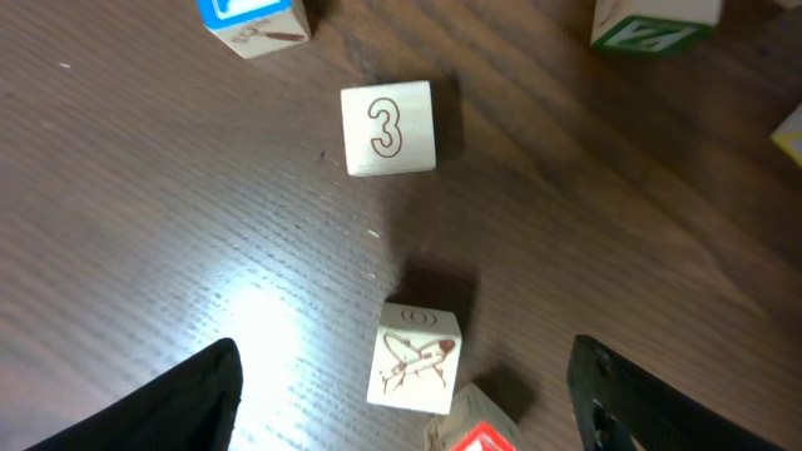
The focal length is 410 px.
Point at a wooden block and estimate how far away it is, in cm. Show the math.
Pixel: (260, 25)
Opposite edges: (207, 28), (308, 28)
Size in pixels = 308 - 207 = 101 px
Actual size: about 3.6 cm
Depth = focal length * actual size / size in pixels = 410 * 3.6 / 101 = 14.6 cm
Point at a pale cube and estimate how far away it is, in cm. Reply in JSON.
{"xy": [478, 427], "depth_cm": 14.4}
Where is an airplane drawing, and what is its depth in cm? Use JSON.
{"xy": [419, 358], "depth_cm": 14.4}
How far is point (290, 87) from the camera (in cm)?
16.6
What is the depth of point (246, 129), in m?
0.168
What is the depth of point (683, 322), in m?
0.172
